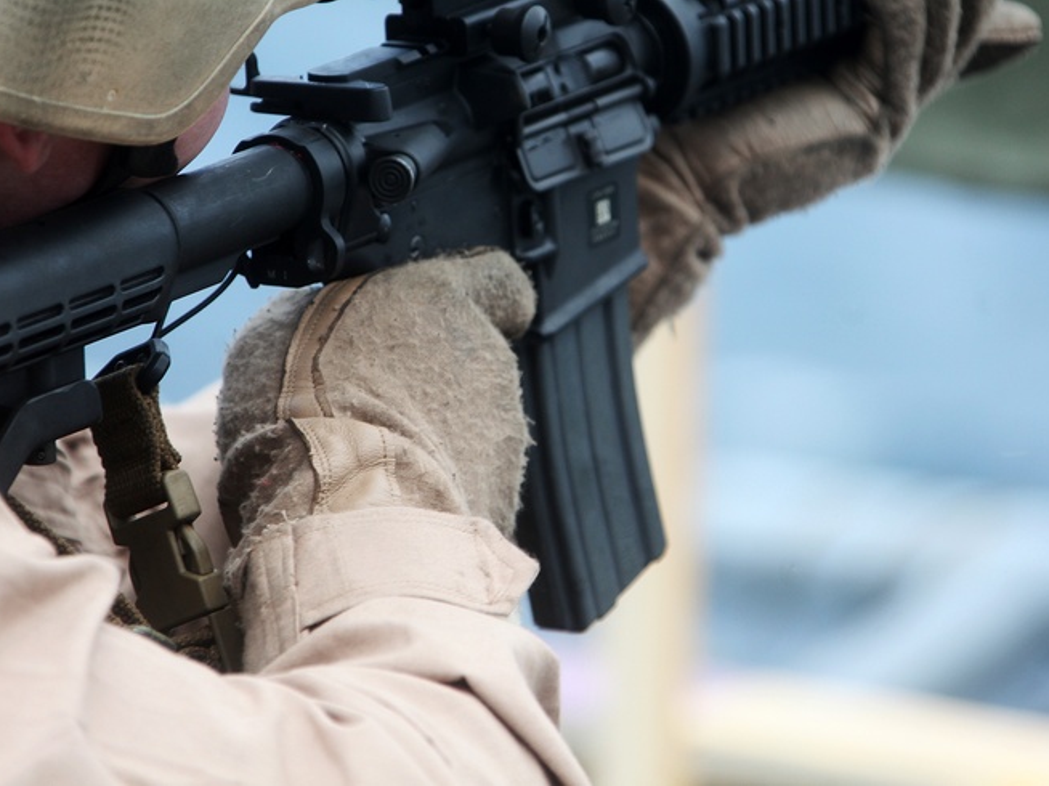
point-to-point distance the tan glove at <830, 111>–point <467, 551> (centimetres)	42.5
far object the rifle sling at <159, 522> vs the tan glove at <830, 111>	tan glove
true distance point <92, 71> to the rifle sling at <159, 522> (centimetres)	18.4
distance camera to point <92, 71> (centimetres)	86.9
